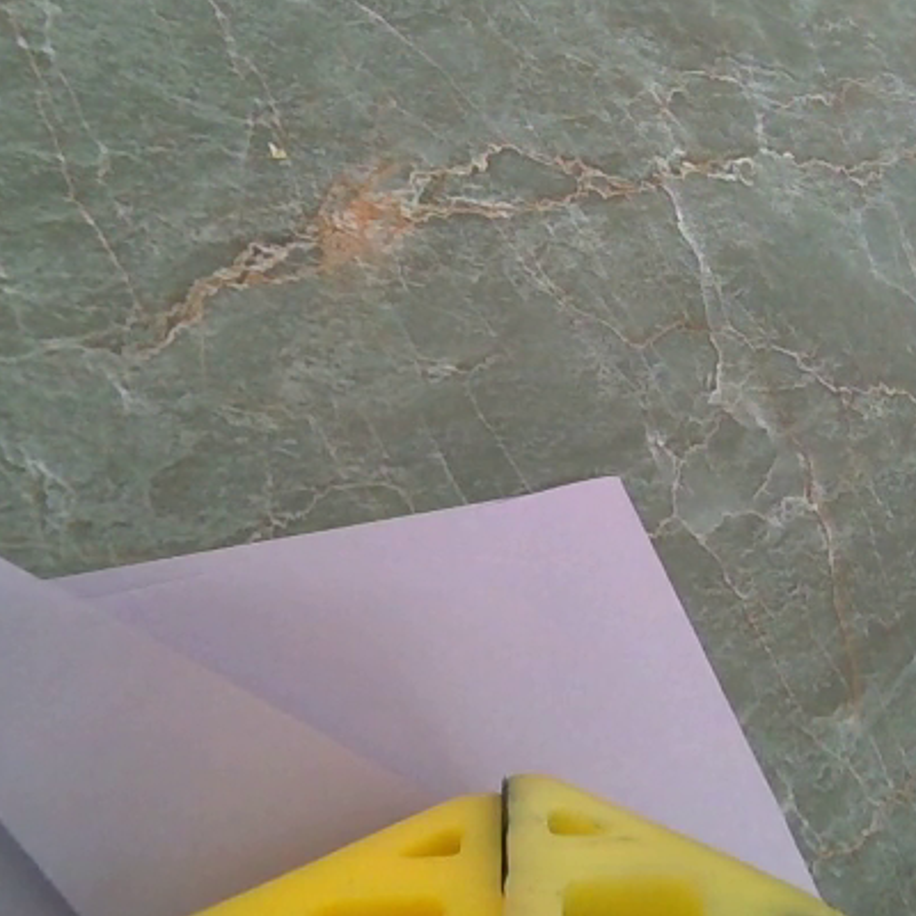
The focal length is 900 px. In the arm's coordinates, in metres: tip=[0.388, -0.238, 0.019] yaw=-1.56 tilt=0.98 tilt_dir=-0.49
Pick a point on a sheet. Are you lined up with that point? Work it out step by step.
Sheet: at (452, 633)
Spot straight below the gripper: (479, 831)
Error right in the image: about -0.007 m
Error up in the image: about 0.021 m
Image right, in the arm's axes = (cos(yaw), sin(yaw)) = (cos(-1.56), sin(-1.56)) = (0.011, -1.000)
Image up, in the arm's axes = (-sin(yaw), cos(yaw)) = (1.000, 0.011)
Move = error right * image right + error up * image up = -0.007 * (0.011, -1.000) + 0.021 * (1.000, 0.011) = (0.021, 0.007) m
Target = tip + move = (0.388, -0.238) + (0.021, 0.007) = (0.409, -0.231) m
Distance to move = sqrt(0.021^2 + 0.007^2) = 0.022 m
Lined up (within 0.02 m)? 0.022 >= 0.02, so no
